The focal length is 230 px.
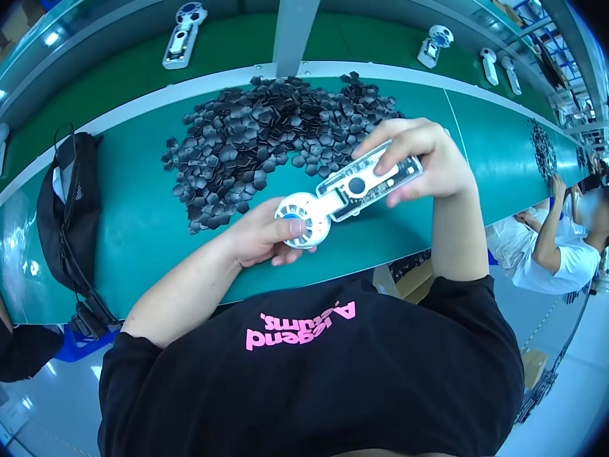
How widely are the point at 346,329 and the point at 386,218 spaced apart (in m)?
0.23

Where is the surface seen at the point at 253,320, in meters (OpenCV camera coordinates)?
(-0.059, 0.108, 0.253)

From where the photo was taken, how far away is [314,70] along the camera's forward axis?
1.154 feet

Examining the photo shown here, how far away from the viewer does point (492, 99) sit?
1.447 ft

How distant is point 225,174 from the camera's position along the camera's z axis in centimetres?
31.4

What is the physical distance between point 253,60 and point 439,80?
0.43 meters

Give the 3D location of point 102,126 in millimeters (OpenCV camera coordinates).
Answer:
(-378, -198, 282)

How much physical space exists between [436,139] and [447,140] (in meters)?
0.01

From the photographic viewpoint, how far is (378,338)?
0.683 ft

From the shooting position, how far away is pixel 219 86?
0.32m

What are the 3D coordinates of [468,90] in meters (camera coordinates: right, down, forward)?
(0.443, -0.370, 0.424)

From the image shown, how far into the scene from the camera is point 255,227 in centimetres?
25.6

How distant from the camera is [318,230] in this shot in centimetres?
25.0

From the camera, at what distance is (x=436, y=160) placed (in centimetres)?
19.4

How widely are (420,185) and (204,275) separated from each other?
0.27m

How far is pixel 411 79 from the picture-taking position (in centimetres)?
39.5

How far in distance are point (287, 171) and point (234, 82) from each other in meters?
0.19
